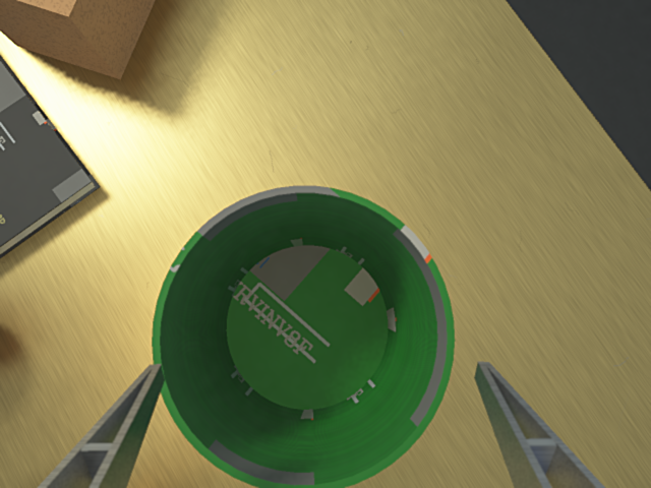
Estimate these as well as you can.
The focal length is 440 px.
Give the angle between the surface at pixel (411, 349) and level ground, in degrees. 85 deg
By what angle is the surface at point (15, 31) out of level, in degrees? 90 deg
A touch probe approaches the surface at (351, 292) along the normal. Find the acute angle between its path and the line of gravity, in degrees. 0 deg
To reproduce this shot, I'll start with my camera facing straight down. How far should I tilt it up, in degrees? 9 deg
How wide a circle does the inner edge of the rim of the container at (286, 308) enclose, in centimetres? 10 centimeters
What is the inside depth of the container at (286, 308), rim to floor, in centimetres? 8 centimeters
